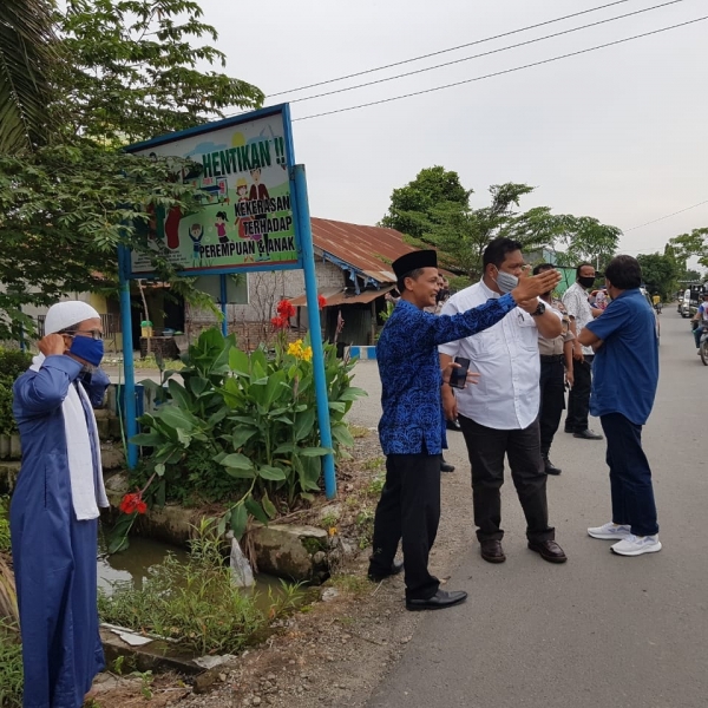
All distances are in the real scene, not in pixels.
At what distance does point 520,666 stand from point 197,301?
13.1 ft

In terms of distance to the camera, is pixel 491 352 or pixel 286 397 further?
pixel 286 397

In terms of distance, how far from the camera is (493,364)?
12.8 ft

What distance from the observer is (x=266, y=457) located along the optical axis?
190 inches

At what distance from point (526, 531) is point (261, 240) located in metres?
2.76

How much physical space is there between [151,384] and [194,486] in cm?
114

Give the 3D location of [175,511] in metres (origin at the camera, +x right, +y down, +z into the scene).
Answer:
(-1.34, 1.18, 4.96)

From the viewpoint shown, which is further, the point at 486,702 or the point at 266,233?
the point at 266,233

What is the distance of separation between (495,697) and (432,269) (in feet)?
6.59

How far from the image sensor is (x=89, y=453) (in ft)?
9.07

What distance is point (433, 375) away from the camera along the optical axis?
3490 mm

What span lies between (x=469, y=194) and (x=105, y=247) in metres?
23.7

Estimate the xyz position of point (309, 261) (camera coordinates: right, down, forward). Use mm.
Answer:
(-311, -650, 4664)

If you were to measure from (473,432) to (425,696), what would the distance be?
1.60 m

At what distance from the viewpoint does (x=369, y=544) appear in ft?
14.6

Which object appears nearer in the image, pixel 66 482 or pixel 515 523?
pixel 66 482

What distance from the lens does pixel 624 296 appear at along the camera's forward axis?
13.6ft

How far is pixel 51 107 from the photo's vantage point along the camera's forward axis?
5648mm

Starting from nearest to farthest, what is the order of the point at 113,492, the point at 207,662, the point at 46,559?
the point at 46,559 < the point at 207,662 < the point at 113,492

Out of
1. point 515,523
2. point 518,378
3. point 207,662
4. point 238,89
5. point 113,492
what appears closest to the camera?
point 207,662

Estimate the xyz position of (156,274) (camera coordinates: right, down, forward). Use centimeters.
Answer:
(-165, -67, 556)

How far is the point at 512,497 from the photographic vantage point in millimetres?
5230

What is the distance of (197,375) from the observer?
5.27 meters
